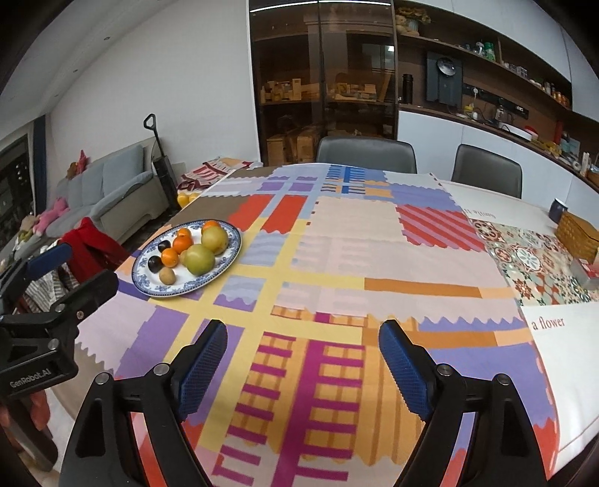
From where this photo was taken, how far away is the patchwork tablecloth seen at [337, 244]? roughly 39.4 cm
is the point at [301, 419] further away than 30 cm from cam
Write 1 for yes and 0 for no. 0
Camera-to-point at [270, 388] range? roughly 20.7 cm
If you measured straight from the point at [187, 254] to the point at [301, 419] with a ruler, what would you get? roughly 27.3 cm
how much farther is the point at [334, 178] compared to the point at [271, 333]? roughly 40.4 cm
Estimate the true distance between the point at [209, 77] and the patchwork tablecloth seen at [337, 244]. roughly 184.5 cm
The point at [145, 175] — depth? roughly 163.7 cm
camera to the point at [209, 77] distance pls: roughly 128.9 cm
